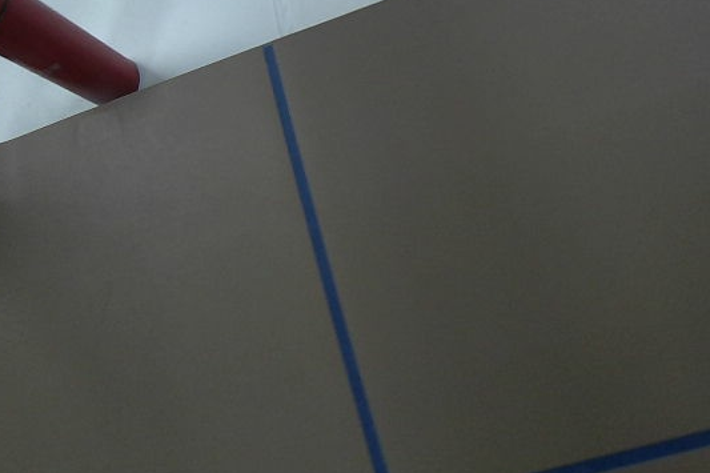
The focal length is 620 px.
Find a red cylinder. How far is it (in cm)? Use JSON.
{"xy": [36, 41], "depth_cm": 56.5}
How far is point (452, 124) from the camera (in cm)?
50.2
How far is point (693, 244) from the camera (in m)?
0.441
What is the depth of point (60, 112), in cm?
72.2
